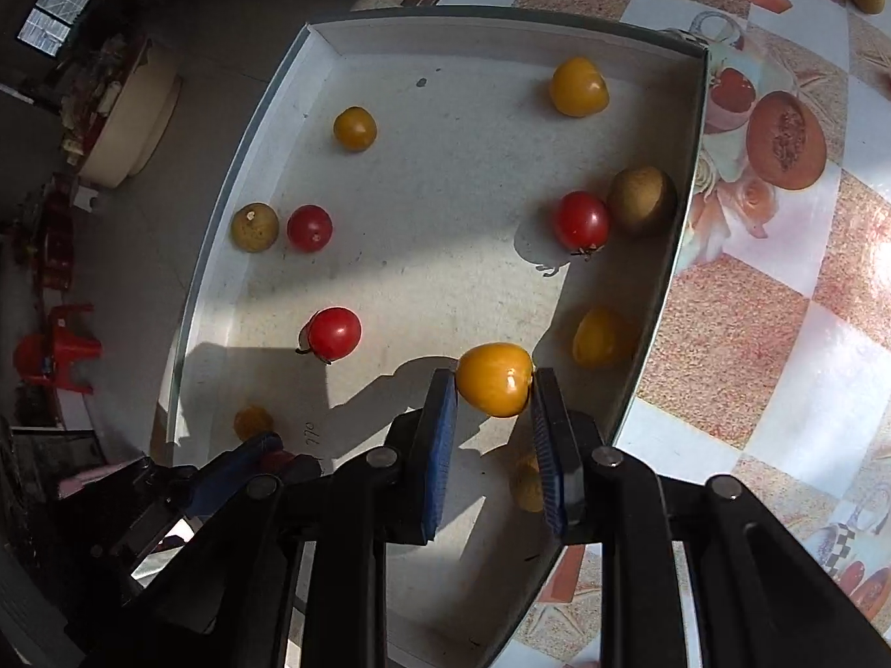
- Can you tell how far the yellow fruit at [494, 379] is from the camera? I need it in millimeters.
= 109
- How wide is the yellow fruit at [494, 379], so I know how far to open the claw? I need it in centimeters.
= 2
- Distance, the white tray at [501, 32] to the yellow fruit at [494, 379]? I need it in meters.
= 0.15
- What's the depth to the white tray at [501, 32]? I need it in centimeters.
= 16
